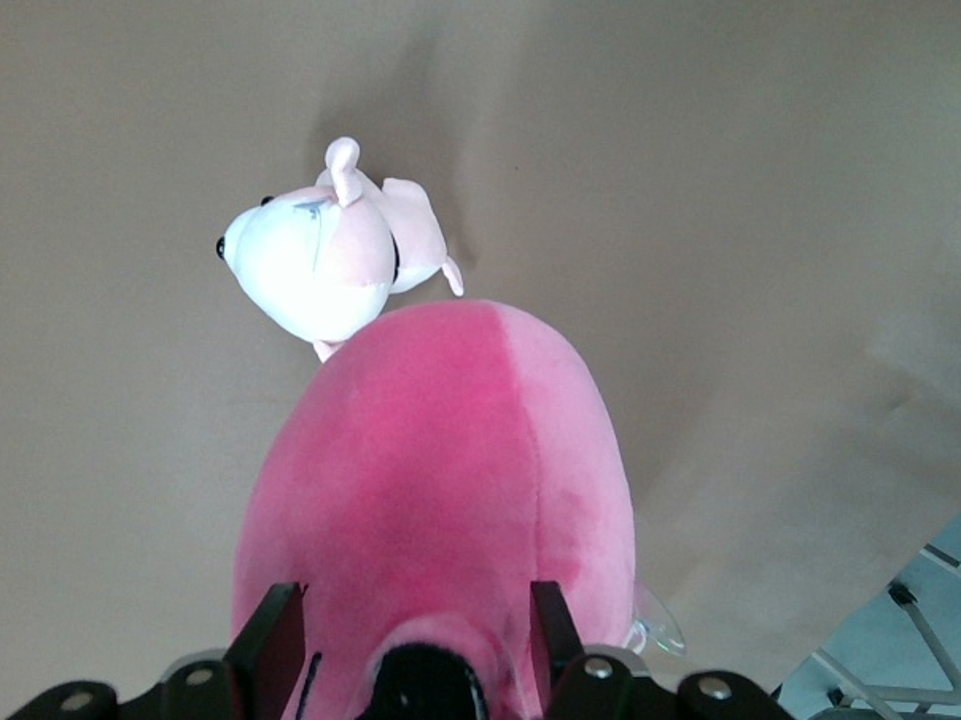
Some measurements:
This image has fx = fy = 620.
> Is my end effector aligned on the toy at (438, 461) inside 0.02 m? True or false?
False.
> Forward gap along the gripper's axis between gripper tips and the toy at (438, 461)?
Around 13 mm.
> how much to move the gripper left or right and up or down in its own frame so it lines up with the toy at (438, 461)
Right: 6 mm, then up: 37 mm.
